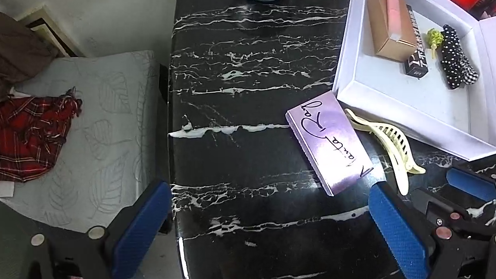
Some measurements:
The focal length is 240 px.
- the purple card at (x=332, y=147) end-to-end length: 8.9 cm
- the purple card at (x=332, y=147) z distance from camera: 21.4 cm
